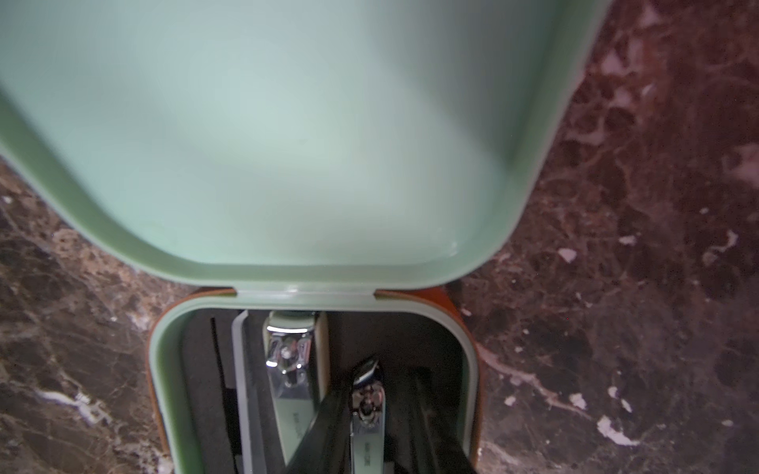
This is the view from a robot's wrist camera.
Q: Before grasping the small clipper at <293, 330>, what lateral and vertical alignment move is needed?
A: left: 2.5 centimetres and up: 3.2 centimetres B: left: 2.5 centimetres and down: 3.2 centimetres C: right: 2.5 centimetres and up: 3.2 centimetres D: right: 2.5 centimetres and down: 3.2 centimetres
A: A
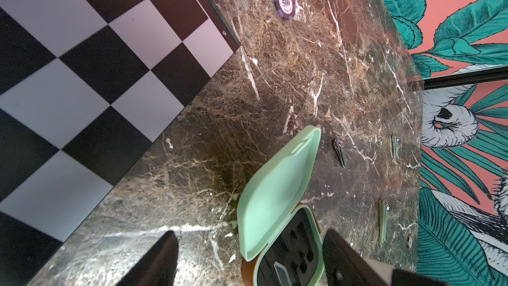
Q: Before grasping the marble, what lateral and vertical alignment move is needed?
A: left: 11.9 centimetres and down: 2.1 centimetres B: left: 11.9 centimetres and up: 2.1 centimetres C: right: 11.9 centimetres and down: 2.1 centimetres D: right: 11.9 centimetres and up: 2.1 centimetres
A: D
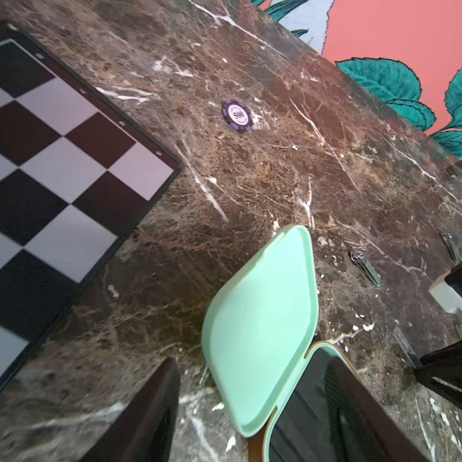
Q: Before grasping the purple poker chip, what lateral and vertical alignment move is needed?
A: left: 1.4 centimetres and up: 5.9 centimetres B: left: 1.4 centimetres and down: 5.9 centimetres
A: A
